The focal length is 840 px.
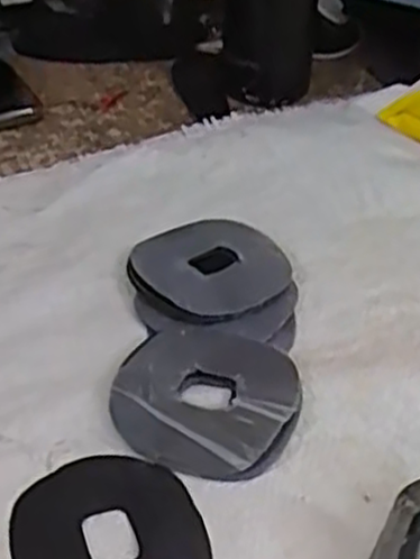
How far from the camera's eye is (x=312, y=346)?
16.99 inches

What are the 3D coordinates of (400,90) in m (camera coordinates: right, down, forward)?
(0.140, -0.138, 0.626)

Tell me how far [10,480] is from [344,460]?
14.8 centimetres

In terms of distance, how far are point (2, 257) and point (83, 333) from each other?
7.6 centimetres

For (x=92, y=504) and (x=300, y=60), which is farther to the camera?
(x=300, y=60)

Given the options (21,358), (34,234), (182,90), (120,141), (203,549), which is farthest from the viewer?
(182,90)

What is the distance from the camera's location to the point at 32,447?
14.66 inches

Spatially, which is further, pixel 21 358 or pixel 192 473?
pixel 21 358

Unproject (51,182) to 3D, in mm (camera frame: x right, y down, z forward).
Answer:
(-99, -60, 532)

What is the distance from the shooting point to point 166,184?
0.533 meters

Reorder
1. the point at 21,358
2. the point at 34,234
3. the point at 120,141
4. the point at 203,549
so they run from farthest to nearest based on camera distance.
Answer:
the point at 120,141 > the point at 34,234 > the point at 21,358 > the point at 203,549

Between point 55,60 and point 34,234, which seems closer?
point 34,234

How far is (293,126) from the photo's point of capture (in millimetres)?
586

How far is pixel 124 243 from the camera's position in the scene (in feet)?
1.588

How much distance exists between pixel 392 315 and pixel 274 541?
156mm

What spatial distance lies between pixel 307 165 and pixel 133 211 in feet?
0.394

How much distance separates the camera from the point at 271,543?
1.131 feet

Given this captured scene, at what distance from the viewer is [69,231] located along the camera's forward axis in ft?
1.626

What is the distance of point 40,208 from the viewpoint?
0.512 meters

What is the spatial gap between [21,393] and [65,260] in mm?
102

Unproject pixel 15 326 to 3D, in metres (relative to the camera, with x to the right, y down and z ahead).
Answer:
(-0.100, 0.024, 0.433)

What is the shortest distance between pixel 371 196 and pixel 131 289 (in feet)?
0.556

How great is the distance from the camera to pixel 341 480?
0.368 meters
